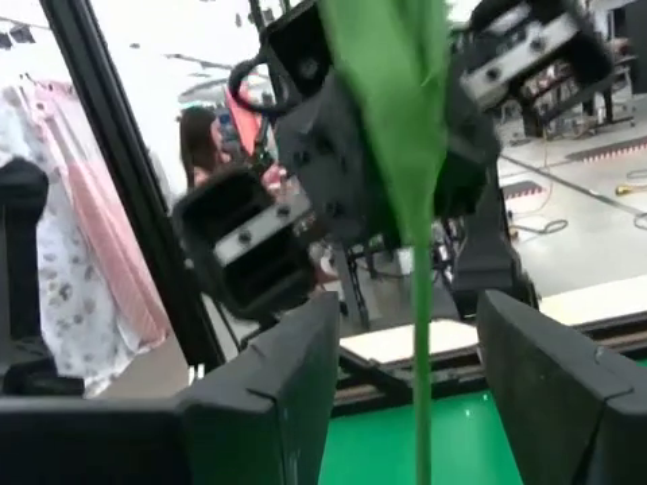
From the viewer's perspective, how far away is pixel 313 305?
95 millimetres

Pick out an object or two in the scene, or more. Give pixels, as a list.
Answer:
- green stem (421, 337)

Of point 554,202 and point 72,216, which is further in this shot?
point 554,202

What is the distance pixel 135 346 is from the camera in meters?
3.122

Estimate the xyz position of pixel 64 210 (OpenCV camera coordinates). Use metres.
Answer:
(-1.567, -0.193, 2.791)

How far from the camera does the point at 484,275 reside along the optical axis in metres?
0.469

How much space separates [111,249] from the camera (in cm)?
294.3

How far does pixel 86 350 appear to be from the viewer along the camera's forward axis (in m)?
2.761

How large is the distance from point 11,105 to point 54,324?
1.247 m

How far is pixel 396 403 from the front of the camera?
1.721 feet

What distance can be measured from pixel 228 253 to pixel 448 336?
493 millimetres

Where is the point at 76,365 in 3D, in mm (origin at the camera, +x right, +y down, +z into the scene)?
(-1429, 717, 2669)

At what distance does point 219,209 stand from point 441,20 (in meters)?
0.133

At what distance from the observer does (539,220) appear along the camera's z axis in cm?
319.3

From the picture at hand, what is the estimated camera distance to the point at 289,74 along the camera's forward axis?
0.199 meters

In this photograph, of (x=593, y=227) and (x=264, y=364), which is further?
(x=593, y=227)

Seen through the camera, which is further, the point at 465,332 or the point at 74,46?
the point at 465,332

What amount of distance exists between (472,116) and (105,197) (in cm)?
325.8
